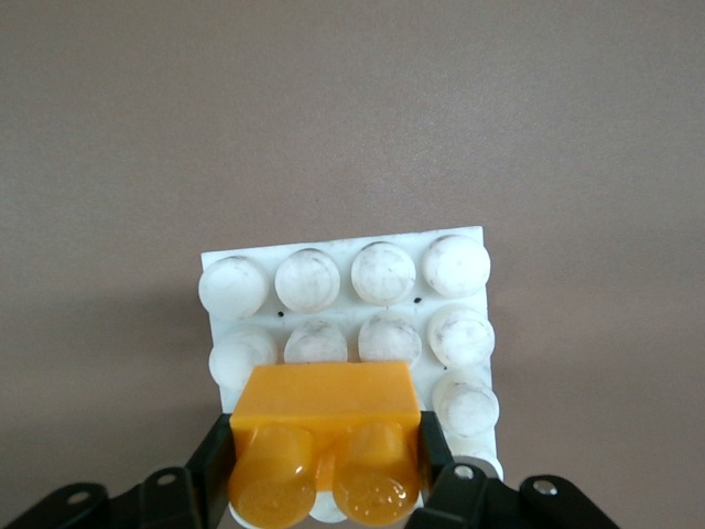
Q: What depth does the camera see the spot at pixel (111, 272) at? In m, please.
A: 0.197 meters
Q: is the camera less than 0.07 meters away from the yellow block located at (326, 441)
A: nope
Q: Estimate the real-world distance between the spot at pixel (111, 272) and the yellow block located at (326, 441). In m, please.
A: 0.131 meters
